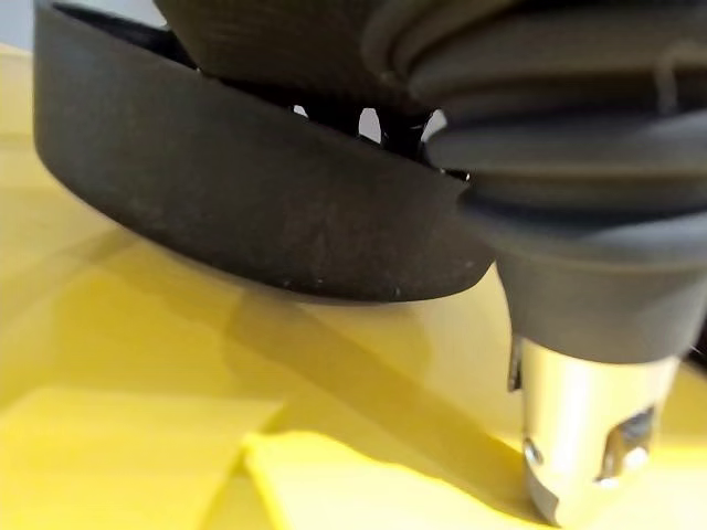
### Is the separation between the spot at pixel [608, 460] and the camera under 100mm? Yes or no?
Yes.

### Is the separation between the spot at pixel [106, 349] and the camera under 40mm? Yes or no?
No.

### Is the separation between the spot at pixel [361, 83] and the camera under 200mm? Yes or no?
Yes.

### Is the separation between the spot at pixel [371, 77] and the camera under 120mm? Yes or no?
Yes.

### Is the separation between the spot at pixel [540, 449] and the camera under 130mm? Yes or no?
Yes.

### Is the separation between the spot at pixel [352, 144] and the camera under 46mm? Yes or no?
No.

